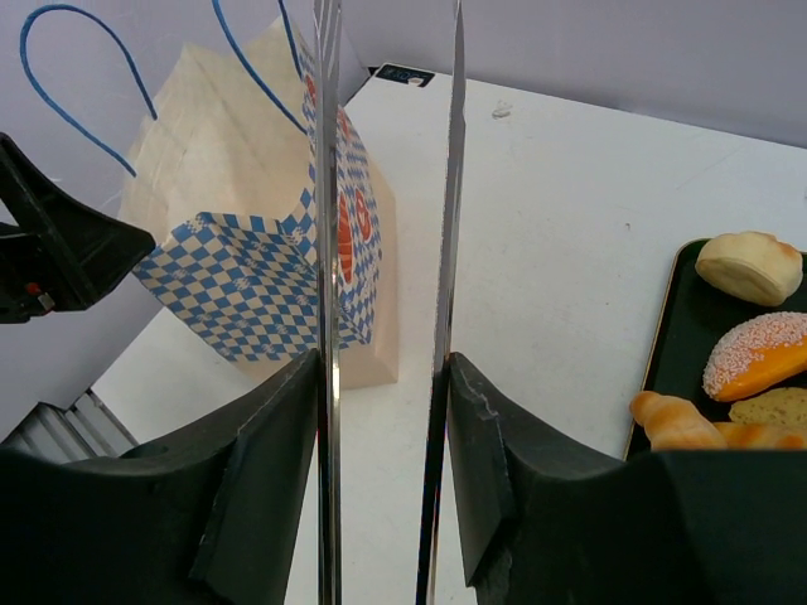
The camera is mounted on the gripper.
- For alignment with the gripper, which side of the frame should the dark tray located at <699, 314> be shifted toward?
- Left
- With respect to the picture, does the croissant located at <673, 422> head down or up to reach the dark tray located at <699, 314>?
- Up
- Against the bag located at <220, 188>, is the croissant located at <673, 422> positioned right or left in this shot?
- Right
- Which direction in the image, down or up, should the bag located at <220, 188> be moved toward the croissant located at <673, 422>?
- Down
